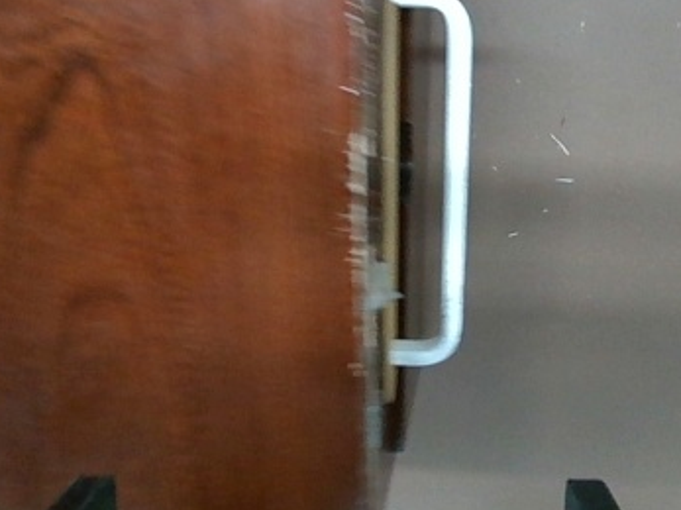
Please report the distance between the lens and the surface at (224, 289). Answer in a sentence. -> In camera coordinates, the surface at (224, 289) has a depth of 293 mm.
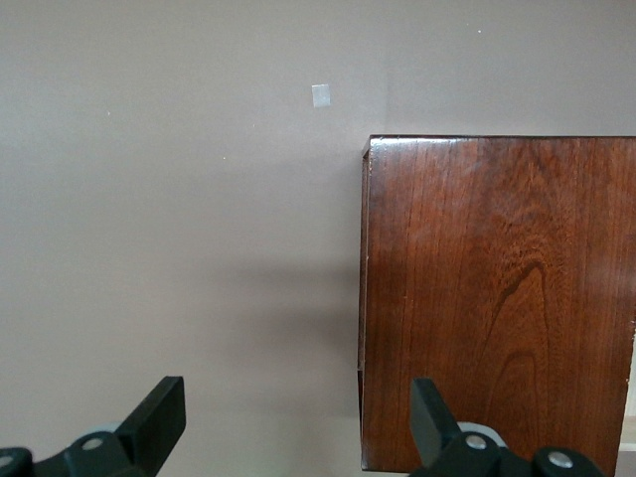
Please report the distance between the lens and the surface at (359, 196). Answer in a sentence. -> In camera coordinates, the surface at (359, 196) has a depth of 565 mm.
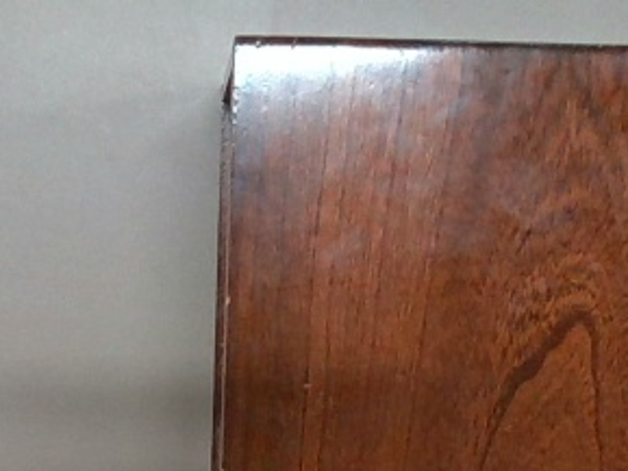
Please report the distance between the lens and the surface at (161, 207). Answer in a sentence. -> In camera coordinates, the surface at (161, 207) has a depth of 574 mm.
